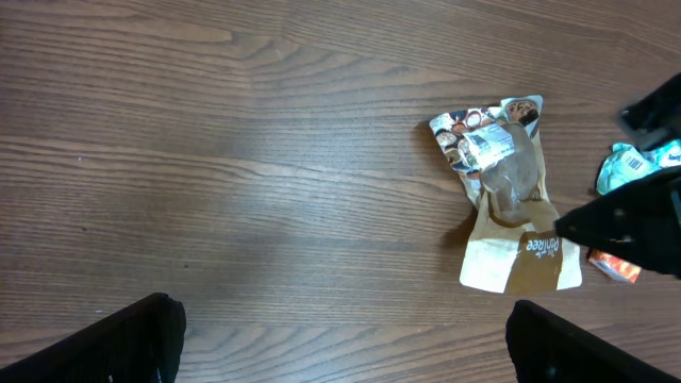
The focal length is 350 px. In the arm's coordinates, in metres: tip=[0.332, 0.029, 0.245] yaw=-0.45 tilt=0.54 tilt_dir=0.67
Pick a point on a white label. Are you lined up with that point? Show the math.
White label: pixel (491, 139)
Going straight down, the gripper lands at: (274, 232)
Error right in the image: about 0.233 m
Error up in the image: about 0.102 m
Image right, in the arm's axes = (cos(yaw), sin(yaw)) = (cos(-0.45), sin(-0.45)) = (0.900, -0.435)
Image up, in the arm's axes = (-sin(yaw), cos(yaw)) = (0.435, 0.900)
Move = error right * image right + error up * image up = 0.233 * (0.900, -0.435) + 0.102 * (0.435, 0.900) = (0.254, -0.010) m
Target = tip + move = (0.332, 0.029) + (0.254, -0.010) = (0.586, 0.019) m
Length of the move = sqrt(0.254^2 + (-0.010)^2) = 0.254 m
Lined up (within 0.02 m)? 0.254 >= 0.02, so no
